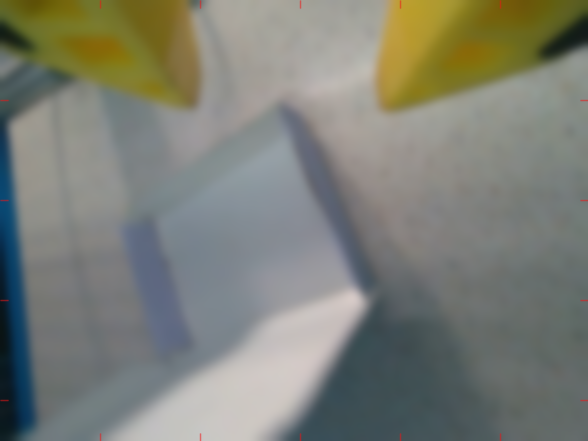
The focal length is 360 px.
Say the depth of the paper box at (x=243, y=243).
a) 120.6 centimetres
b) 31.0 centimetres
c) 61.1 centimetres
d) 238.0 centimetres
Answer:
b
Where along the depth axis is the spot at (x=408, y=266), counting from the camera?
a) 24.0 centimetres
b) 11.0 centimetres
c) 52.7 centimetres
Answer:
a
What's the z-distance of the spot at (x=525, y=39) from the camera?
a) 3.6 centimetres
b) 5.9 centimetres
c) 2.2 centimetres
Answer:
b
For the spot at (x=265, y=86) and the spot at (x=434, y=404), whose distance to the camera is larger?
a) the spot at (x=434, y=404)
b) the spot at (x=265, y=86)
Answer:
b
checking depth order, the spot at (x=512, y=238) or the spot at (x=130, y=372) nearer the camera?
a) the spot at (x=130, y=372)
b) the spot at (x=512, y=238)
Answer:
b
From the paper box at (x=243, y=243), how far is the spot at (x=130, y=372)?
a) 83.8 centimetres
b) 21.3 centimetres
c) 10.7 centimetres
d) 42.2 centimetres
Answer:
b
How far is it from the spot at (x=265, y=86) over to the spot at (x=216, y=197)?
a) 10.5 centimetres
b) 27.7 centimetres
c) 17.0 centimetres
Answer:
a
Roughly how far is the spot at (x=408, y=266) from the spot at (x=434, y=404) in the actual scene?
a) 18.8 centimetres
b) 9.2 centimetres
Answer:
b
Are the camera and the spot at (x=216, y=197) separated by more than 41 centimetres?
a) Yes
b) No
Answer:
b
